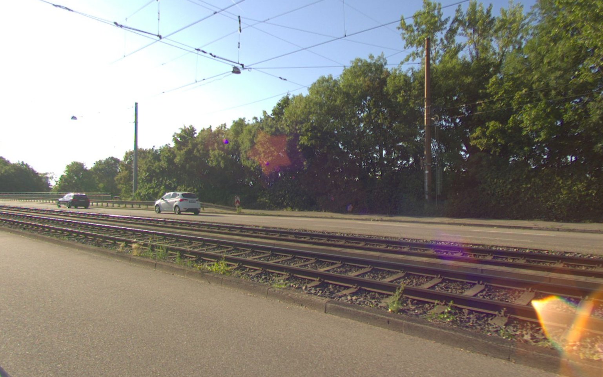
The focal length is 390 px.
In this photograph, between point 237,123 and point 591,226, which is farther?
point 237,123

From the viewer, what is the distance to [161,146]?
45238 mm

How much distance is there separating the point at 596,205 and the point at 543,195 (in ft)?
7.82

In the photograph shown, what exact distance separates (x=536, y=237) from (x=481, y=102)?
11.5 metres

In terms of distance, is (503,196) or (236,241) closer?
(236,241)

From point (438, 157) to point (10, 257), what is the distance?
26.2 meters

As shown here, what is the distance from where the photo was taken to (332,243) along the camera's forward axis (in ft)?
32.4

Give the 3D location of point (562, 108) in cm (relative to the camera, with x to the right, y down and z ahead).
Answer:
(1501, -447, 2221)

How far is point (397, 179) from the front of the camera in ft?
96.0

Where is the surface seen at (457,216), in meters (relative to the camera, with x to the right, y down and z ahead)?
(9.66, 1.69, 24.06)

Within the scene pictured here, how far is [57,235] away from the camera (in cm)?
1311

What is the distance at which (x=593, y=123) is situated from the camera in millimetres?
19274

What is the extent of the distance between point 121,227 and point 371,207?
1739cm

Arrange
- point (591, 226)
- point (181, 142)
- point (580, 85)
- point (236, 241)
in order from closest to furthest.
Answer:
1. point (236, 241)
2. point (591, 226)
3. point (580, 85)
4. point (181, 142)

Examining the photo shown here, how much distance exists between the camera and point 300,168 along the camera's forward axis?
3073 centimetres

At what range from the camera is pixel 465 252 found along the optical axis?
29.9 feet

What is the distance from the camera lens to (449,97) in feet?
88.7

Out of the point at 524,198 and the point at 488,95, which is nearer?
the point at 524,198

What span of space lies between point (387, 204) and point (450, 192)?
432cm

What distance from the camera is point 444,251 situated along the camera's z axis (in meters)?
9.47

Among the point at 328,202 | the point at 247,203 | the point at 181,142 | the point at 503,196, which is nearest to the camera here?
the point at 503,196

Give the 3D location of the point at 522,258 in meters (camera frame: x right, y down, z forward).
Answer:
(4.73, 1.46, 8.32)

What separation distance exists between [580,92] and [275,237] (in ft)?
74.8
